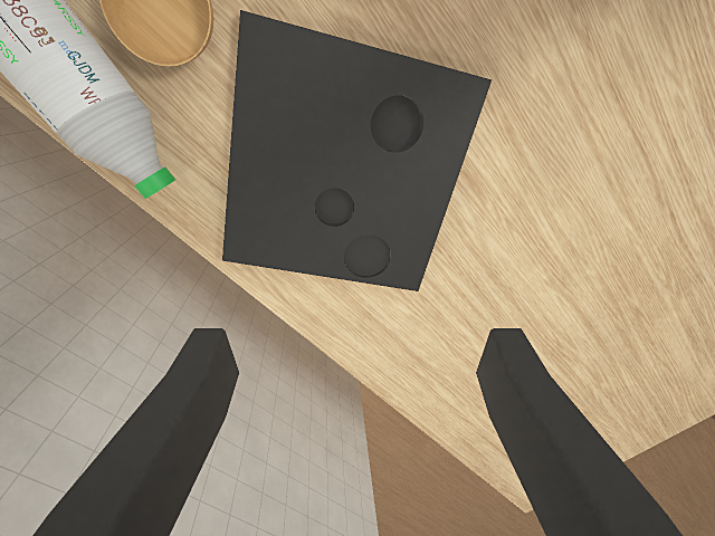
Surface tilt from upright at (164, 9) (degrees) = 90
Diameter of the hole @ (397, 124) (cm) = 5
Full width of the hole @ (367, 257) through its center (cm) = 5
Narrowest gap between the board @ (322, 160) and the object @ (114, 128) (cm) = 4
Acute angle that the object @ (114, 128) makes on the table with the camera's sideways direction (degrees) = 62
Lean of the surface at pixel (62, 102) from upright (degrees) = 89
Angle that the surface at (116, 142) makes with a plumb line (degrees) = 55
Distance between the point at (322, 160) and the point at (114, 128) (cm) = 16
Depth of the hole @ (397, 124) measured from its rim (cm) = 1
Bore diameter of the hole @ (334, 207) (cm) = 4
